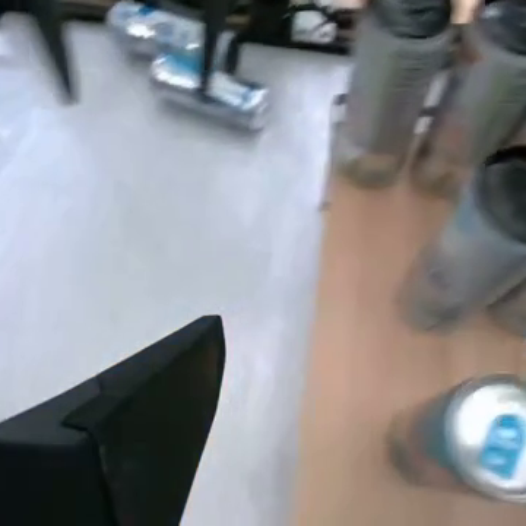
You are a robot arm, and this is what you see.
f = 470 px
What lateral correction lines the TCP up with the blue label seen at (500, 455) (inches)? right: 2.7 inches
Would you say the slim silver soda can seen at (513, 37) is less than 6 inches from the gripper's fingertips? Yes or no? no
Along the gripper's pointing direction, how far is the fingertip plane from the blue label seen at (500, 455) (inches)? 3.0 inches
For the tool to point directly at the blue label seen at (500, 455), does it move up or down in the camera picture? down
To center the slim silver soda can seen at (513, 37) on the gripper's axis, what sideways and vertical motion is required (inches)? right: 3.7 inches, up: 3.2 inches
